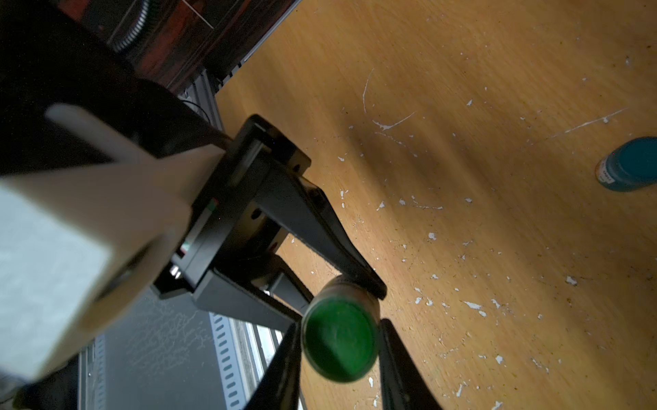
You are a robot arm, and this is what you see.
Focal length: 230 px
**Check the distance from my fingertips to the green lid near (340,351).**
~0.4 inches.

